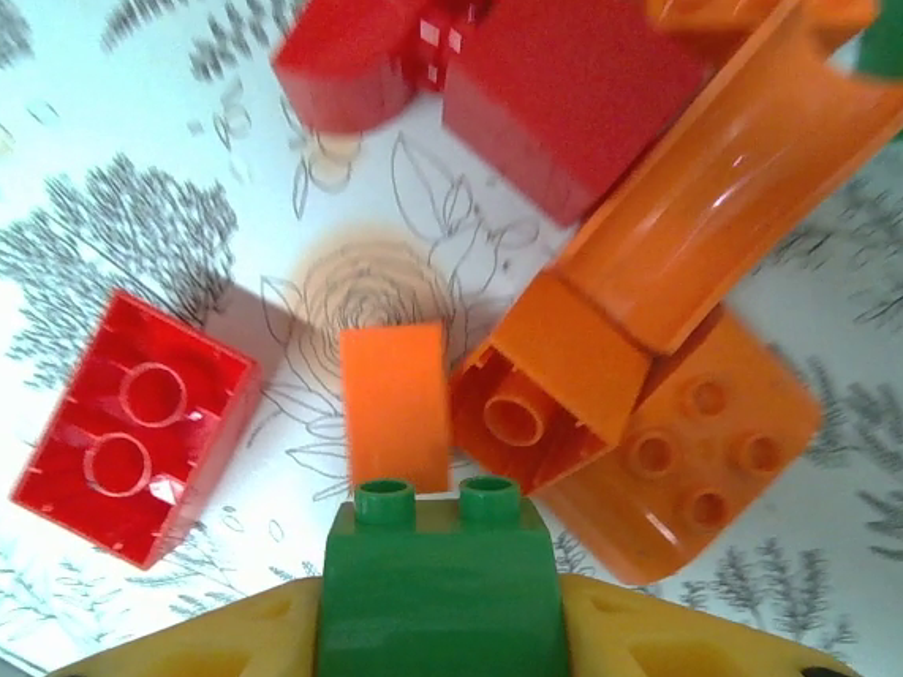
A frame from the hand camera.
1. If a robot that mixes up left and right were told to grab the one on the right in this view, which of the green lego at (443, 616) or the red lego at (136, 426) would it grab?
the red lego
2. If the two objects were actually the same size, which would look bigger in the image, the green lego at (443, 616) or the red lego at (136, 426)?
the green lego
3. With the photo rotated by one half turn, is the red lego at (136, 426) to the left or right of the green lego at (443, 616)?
right
